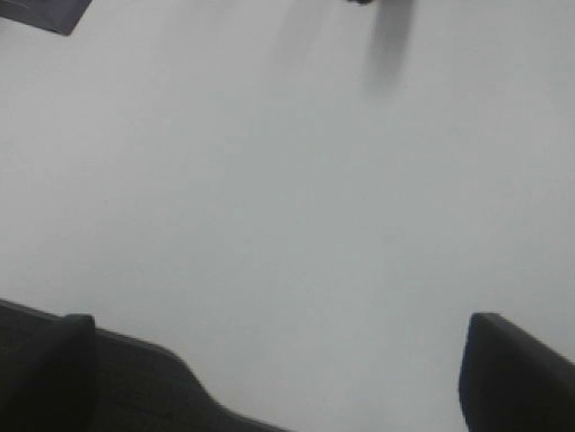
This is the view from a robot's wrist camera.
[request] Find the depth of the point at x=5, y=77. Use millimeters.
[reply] ~492 mm
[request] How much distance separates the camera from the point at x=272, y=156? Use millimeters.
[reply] ~444 mm
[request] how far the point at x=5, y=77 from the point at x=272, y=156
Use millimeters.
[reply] ~251 mm
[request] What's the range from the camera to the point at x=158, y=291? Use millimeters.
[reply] ~385 mm
